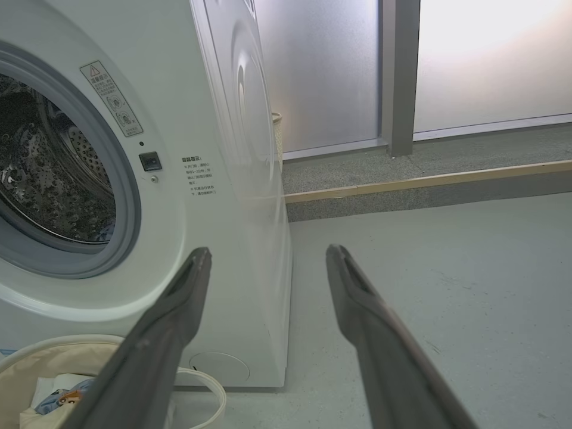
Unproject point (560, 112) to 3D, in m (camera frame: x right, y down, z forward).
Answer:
(1.105, -0.409, 1.196)

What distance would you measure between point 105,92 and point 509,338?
80.9 cm

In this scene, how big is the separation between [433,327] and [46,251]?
764 millimetres

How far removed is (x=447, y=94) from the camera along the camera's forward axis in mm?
1208

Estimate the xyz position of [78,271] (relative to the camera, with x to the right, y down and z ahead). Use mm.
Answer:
(-327, 90, 438)

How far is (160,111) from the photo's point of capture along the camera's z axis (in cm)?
29.4

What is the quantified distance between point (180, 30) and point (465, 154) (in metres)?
1.158

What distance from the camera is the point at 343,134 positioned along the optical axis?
52.43 inches

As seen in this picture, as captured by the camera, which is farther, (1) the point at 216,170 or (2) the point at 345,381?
(2) the point at 345,381

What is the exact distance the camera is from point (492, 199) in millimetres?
1041

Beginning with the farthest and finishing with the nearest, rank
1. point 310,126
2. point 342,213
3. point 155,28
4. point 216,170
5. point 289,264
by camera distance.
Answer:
point 310,126
point 342,213
point 289,264
point 216,170
point 155,28

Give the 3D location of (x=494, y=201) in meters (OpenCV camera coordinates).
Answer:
(0.716, -0.044, 1.039)

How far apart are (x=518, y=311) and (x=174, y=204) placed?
744 millimetres

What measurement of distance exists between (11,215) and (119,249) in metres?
0.231

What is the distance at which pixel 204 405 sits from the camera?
546mm

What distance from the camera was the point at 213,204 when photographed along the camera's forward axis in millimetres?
346

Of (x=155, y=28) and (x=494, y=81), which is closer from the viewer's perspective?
(x=155, y=28)

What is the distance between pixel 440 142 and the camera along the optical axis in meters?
1.271

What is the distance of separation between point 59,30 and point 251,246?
0.313 metres

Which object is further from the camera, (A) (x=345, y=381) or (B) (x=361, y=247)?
(B) (x=361, y=247)

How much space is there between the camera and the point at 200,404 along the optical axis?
0.548 meters

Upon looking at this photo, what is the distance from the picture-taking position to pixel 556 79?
1.136m

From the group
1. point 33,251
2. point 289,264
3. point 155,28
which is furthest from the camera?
point 289,264
